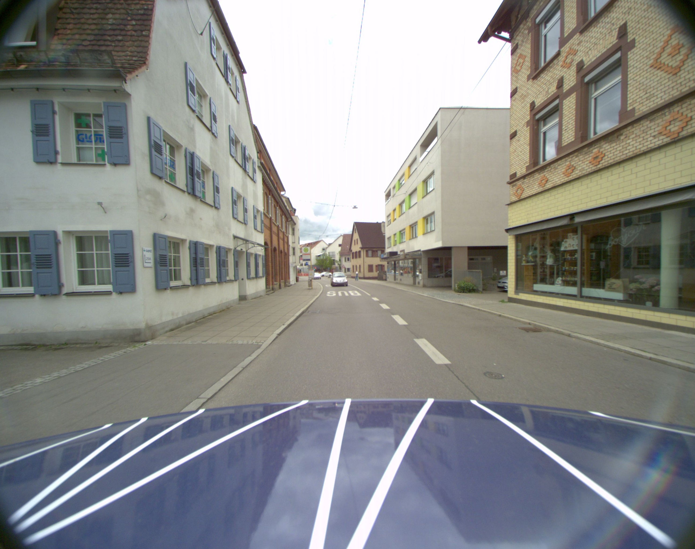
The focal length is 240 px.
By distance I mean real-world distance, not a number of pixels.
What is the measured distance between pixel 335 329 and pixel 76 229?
20.6 ft

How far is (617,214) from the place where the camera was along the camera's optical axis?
5.88m

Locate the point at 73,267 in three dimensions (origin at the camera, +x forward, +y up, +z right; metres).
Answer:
(5.32, 0.22, -6.00)

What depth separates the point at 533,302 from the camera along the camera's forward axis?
8.78 meters

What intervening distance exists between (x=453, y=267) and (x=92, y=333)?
57.8 feet

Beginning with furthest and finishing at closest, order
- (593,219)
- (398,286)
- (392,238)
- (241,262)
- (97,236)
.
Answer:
(392,238) > (398,286) > (241,262) > (593,219) > (97,236)

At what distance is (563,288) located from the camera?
25.7ft

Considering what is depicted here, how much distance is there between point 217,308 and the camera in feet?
29.0

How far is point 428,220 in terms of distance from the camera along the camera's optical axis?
20284mm

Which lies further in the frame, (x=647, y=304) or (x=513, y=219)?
(x=513, y=219)

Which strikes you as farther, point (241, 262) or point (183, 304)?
point (241, 262)

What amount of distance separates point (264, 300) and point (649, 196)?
14019 mm

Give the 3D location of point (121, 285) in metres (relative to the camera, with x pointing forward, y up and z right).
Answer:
(5.15, -0.17, -4.80)

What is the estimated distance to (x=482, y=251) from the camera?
69.0 feet

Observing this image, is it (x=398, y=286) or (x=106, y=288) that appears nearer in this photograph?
(x=106, y=288)

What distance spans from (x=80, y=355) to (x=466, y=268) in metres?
18.5

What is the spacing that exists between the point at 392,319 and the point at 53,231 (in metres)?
8.65

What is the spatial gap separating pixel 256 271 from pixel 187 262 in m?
6.35

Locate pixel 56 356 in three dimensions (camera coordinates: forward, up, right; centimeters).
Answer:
(491, -160, -589)

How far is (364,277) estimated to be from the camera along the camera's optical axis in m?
44.7

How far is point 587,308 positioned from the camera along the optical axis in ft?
22.4

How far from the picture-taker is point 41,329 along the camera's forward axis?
5.15 meters

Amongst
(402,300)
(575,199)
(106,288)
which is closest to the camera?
(106,288)
